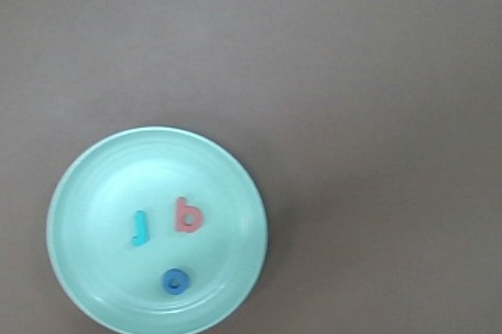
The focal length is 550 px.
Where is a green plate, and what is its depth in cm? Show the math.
Position in the image: (157, 226)
Edge pixels: (46, 233), (267, 233)
Size in the image = 267 - 46 = 221 px
Physical size: about 19.9 cm
Depth = focal length * physical size / size in the image = 550 * 19.9 / 221 = 49.5 cm
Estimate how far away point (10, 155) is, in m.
0.503
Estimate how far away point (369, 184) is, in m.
0.508
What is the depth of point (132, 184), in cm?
50.4
